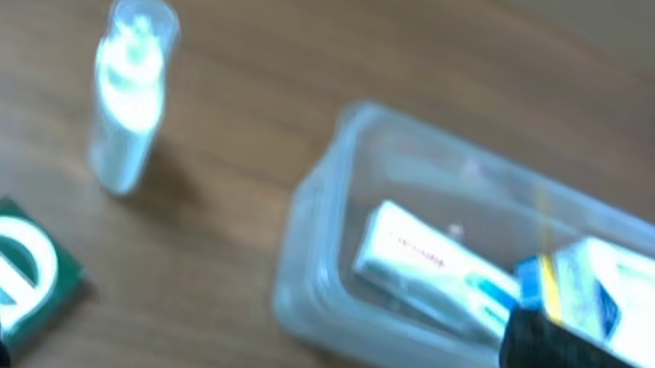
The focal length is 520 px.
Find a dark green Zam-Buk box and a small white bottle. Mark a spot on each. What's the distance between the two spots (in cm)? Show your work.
Dark green Zam-Buk box: at (2, 264), depth ≈ 27.3 cm
Small white bottle: at (134, 52), depth ≈ 24.8 cm
Difference in the image plane ≈ 13.1 cm
Depth difference = 27.3 − 24.8 = 2.5 cm
Total distance = √(difference in the image plane² + depth difference²) = √(13.1² + 2.5²) = 13.3 cm
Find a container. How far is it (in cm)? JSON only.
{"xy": [516, 216], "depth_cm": 36.8}
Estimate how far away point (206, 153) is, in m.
0.381
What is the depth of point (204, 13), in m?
0.445
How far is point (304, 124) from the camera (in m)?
0.425
